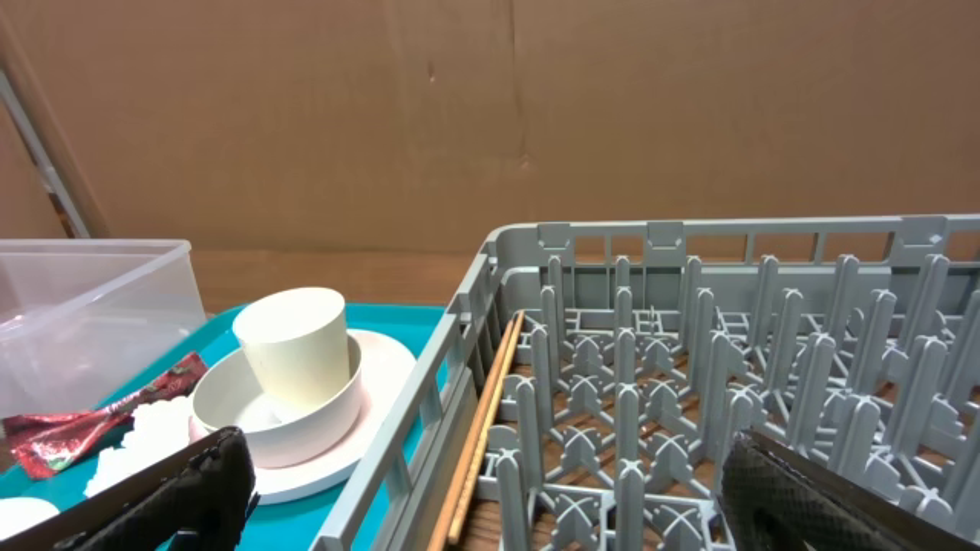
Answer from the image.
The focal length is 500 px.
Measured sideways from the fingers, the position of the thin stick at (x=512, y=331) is 2 cm to the right.
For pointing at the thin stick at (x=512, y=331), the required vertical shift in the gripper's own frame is down.
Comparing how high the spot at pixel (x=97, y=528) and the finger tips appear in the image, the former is lower.
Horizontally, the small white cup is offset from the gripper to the left.
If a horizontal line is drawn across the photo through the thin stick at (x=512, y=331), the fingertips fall below it.
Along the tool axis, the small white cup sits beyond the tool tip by 22 cm.
